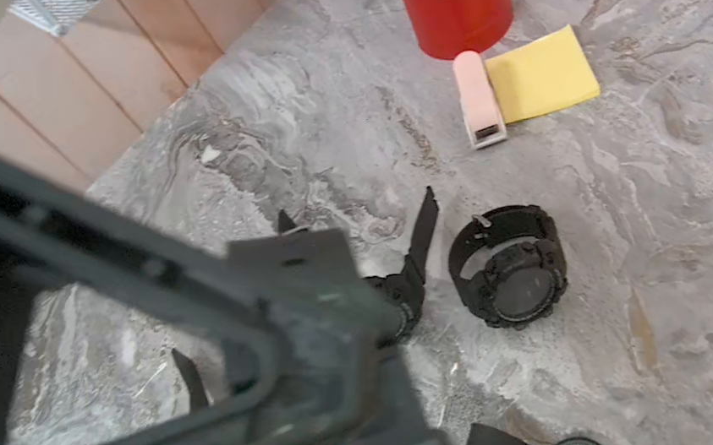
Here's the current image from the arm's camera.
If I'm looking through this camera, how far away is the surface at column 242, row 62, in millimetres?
The depth is 647 millimetres.
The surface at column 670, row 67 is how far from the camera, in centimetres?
Depth: 40.1 centimetres.
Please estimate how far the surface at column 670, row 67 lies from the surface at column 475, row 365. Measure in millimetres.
Looks like 263 millimetres.
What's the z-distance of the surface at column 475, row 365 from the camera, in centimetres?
About 33.7 centimetres.
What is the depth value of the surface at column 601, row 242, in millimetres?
346 millimetres.
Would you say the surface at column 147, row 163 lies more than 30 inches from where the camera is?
No.
